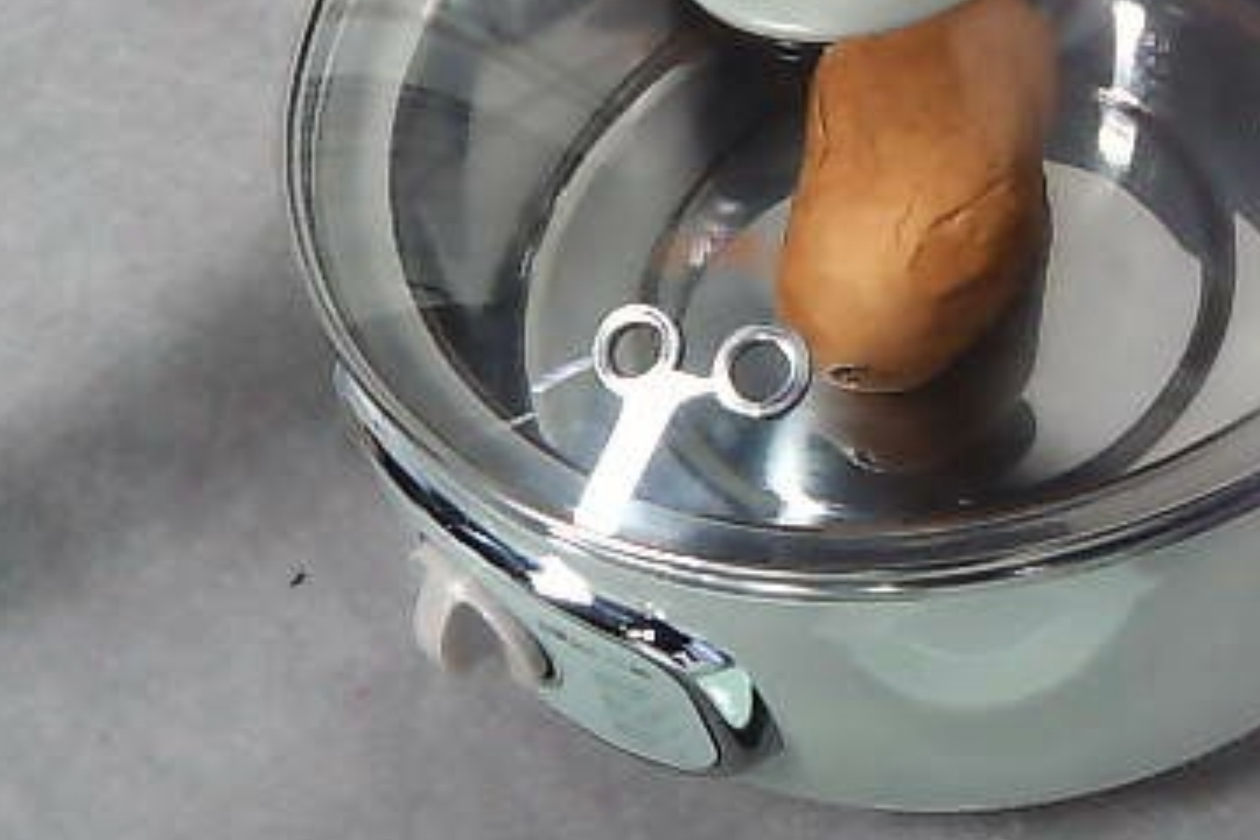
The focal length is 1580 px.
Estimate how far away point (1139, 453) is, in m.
0.36
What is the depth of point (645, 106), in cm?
42.1
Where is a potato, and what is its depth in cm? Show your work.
Position in the image: (922, 204)
Opposite edges: (801, 165), (1046, 209)
Size in the image = sqrt((1046 - 801)**2 + (209 - 165)**2) = 249 px
Actual size ~ 5.2 cm
Distance from the camera = focal length * actual size / size in the image = 1580 * 5.2 / 249 = 33.0 cm
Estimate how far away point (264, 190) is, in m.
0.52
